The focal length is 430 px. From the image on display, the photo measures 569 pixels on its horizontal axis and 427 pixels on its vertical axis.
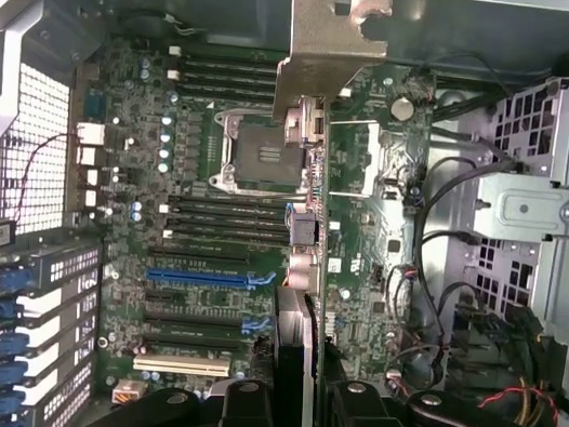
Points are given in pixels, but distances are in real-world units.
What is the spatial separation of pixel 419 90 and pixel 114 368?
0.377 metres

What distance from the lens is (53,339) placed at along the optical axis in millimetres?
298

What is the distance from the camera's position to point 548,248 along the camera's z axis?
318mm

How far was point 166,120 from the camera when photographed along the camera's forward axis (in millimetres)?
370

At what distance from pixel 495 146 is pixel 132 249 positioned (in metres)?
0.341

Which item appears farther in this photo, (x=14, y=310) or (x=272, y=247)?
(x=272, y=247)

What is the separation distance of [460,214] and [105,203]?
32.8 centimetres

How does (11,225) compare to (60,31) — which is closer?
(11,225)

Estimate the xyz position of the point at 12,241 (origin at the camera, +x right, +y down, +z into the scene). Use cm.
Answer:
(-16.4, 1.7, 25.0)

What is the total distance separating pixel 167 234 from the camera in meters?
0.360

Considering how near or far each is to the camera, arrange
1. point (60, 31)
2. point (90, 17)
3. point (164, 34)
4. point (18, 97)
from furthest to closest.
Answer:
point (164, 34) → point (90, 17) → point (60, 31) → point (18, 97)

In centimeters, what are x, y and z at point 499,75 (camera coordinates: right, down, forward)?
(18.9, -12.2, 38.0)

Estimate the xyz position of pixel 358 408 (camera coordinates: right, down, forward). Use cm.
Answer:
(1.7, 4.5, 9.7)

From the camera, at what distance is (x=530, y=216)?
31.3cm

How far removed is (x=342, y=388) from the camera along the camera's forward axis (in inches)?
4.21

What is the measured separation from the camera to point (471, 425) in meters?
0.091

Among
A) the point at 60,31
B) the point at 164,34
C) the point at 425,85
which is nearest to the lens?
the point at 60,31

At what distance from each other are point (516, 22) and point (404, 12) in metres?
0.069

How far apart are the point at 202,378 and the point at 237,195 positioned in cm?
17.3

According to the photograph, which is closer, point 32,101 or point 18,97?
point 18,97

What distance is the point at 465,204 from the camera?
1.337ft

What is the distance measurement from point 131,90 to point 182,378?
0.870 feet

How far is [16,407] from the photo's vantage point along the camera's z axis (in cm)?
26.7
